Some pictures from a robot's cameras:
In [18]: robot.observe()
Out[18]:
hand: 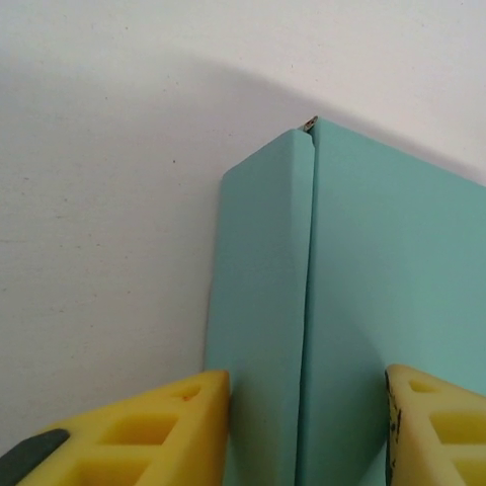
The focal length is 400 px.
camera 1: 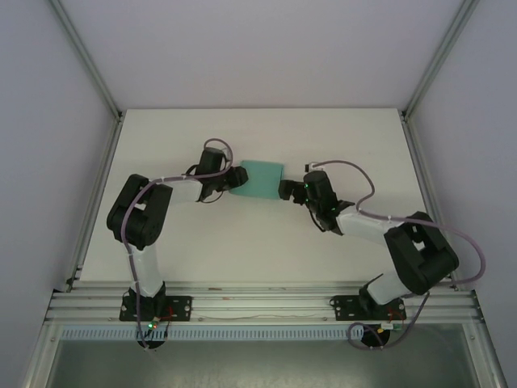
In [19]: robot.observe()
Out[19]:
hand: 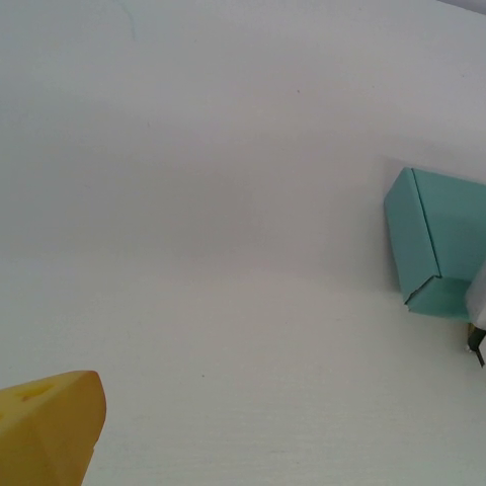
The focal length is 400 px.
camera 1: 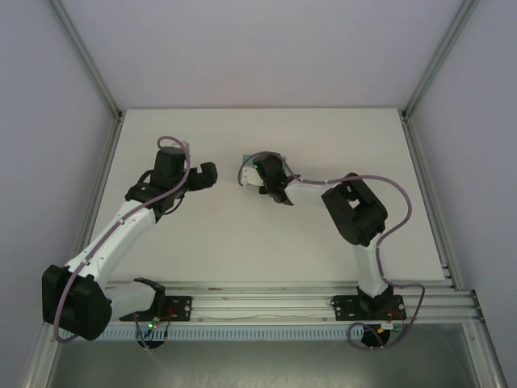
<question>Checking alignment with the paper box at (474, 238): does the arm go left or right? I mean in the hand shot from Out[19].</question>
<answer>Right</answer>
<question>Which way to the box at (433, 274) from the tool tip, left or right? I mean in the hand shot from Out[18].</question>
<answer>Right</answer>
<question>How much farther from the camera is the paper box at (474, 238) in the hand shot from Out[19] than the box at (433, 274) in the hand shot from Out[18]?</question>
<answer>178 mm</answer>
